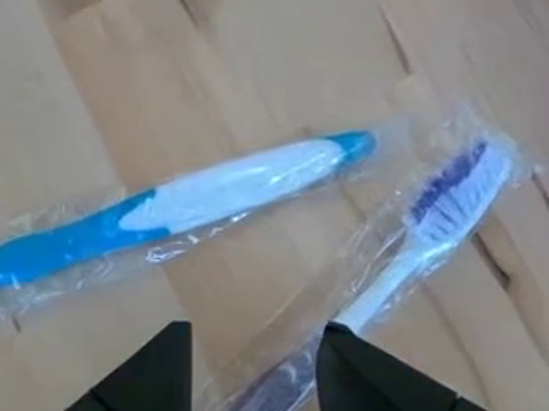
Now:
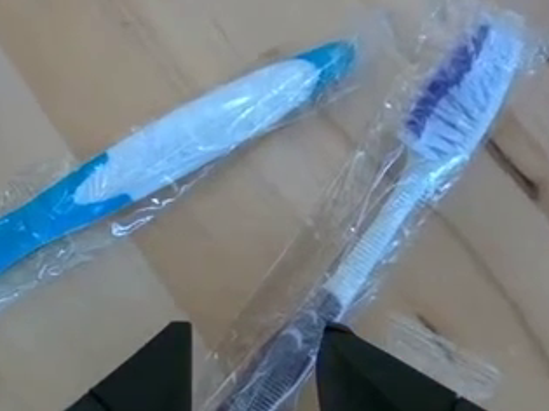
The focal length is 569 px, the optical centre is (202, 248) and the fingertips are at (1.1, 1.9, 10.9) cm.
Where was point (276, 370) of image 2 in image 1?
[270, 398]
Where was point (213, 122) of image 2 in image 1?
[250, 180]
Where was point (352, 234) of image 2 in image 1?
[352, 293]
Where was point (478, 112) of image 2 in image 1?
[469, 210]
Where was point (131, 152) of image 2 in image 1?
[177, 193]
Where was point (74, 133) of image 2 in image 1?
[126, 169]
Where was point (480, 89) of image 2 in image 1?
[473, 192]
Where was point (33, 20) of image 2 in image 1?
[107, 67]
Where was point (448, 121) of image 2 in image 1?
[444, 213]
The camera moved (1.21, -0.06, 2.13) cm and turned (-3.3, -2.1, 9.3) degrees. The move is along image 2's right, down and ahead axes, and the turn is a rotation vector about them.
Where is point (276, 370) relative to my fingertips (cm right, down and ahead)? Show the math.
In image 1: (270, 398)
Lens distortion: small
Corrected for the turn = (270, 398) rotated by (3.3, 2.1, -9.3) degrees = (311, 350)
Parallax in x = 311 − 276 = 35 px
Pixels from centre = 311 − 202 = 109 px
Depth = (focal length × move right − pixels from centre × move ahead) / parallax = (569 × 1.21 − 109 × 2.13) / 35 = (688.49 − 232.17) / 35 = 456.32 / 35 = 13.0 cm
Right of the camera = (x − centre x) × depth / focal length = (276 − 202) × 13.0 / 569 = 1.7 cm
Down from the camera = (y − centre y) × depth / focal length = (370 − 248) × 13.0 / 569 = 2.8 cm
From the fingertips = (right, down, depth) − fingertips = (1.7, 2.8, 13.0) − (1.1, 1.9, 10.9) = (0.6, 0.9, 2.1) cm
Between the fingers? no
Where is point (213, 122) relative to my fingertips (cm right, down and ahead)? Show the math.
In image 1: (250, 180)
Lens distortion: small
Corrected for the turn = (250, 180) rotated by (3.3, 2.1, -9.3) degrees = (257, 138)
Parallax in x = 257 − 213 = 44 px
Pixels from centre = 257 − 202 = 55 px
Depth = (focal length × move right − pixels from centre × move ahead) / parallax = (569 × 1.21 − 55 × 2.13) / 44 = (688.49 − 117.15) / 44 = 571.34 / 44 = 13.0 cm
Right of the camera = (x − centre x) × depth / focal length = (213 − 202) × 13.0 / 569 = 0.3 cm
Down from the camera = (y − centre y) × depth / focal length = (122 − 248) × 13.0 / 569 = -2.9 cm
From the fingertips = (right, down, depth) − fingertips = (0.3, -2.9, 13.0) − (1.1, 1.9, 10.9) = (-0.8, -4.8, 2.1) cm
Between the fingers? no
